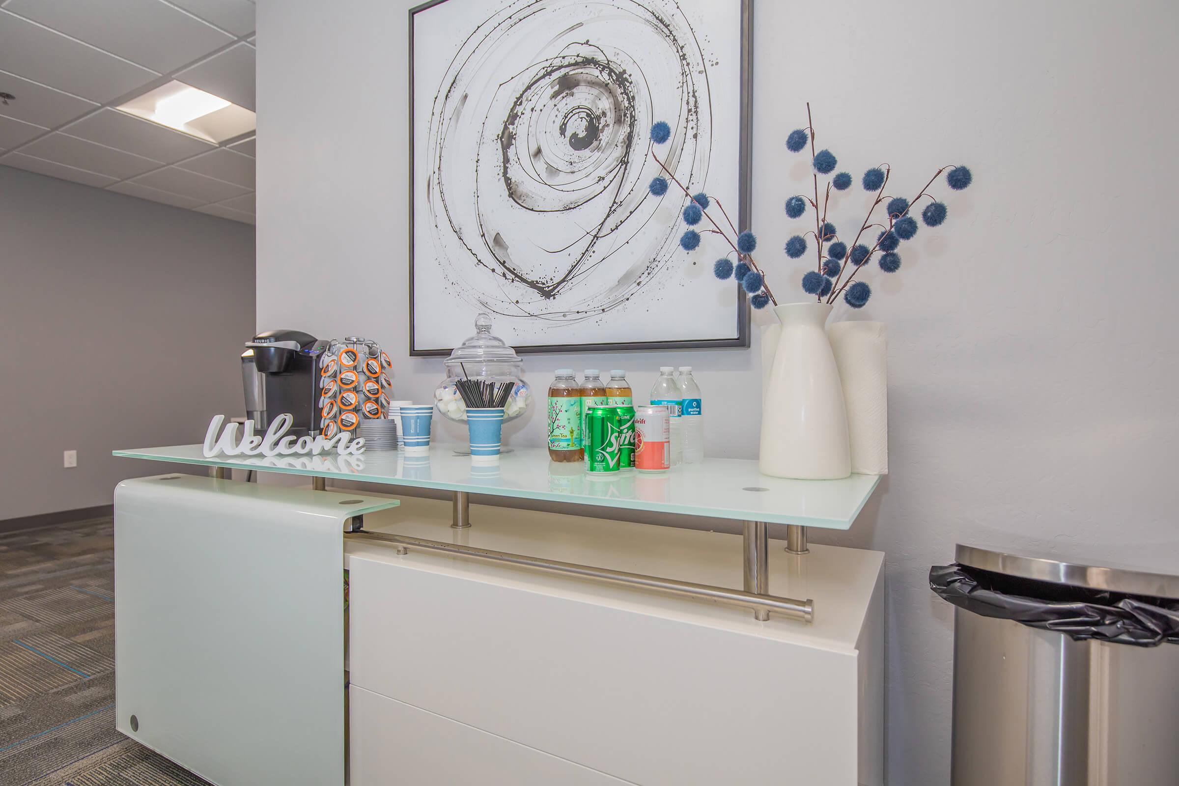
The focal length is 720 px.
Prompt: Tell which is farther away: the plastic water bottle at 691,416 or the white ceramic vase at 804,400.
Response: plastic water bottle

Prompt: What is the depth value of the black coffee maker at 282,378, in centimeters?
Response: 187.6

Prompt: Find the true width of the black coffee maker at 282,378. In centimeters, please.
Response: 26.4

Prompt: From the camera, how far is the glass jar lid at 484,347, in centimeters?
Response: 179.7

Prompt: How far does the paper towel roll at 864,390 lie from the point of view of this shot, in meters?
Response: 1.318

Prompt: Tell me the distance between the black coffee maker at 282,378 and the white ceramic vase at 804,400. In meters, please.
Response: 1.335

